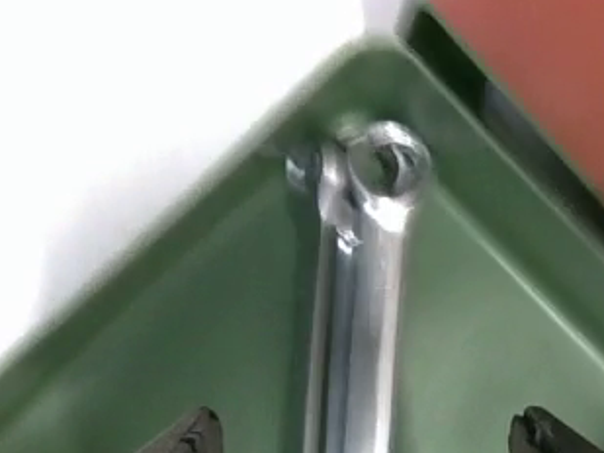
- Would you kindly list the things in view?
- Metal wrench-like tools, a green tray or drawer, a white surface, a reddish object, dark gripper tips
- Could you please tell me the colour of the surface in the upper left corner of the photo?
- White
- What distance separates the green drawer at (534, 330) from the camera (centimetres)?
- About 27.8 cm
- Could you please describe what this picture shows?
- A blurry close-up of shiny metal wrench-like tools lying together in the corner of a green tray or drawer, with a white surface on one side and a reddish object on the other.
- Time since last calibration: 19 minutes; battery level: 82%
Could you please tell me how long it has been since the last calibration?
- 19 minutes
